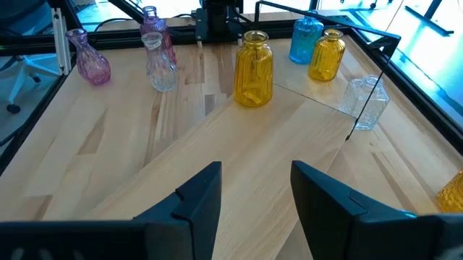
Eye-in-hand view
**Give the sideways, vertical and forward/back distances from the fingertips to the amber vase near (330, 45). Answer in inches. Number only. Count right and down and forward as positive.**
(6.9, -2.0, 15.7)

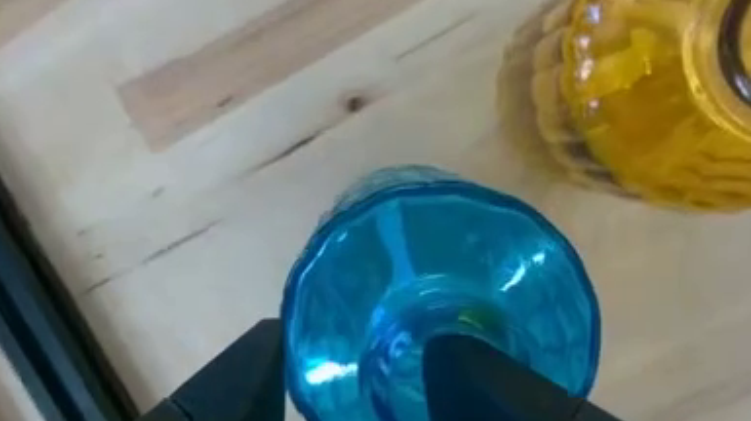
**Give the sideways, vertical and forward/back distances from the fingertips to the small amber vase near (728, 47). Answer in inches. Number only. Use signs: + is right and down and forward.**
(2.3, -2.0, 0.4)

